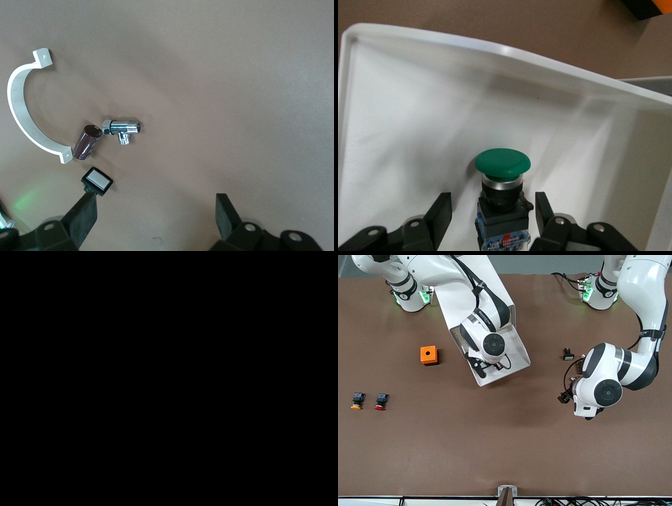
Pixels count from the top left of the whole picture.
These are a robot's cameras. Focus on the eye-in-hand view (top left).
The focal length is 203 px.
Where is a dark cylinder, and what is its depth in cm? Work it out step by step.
Pixel: (86, 141)
Opposite edges: (77, 159), (95, 126)
Size in the image = √((95 − 77)² + (159 − 126)²) = 38 px
Physical size ≈ 6.6 cm
Depth = focal length × physical size / size in the image = 203 × 6.6 / 38 = 35.3 cm
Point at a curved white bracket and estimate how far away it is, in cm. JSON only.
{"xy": [20, 112], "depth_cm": 36.4}
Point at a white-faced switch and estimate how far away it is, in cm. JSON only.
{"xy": [97, 181], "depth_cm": 37.3}
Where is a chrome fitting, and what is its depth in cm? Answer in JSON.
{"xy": [123, 128], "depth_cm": 31.4}
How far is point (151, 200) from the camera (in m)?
0.389
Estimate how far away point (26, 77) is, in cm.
34.4
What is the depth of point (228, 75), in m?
0.263
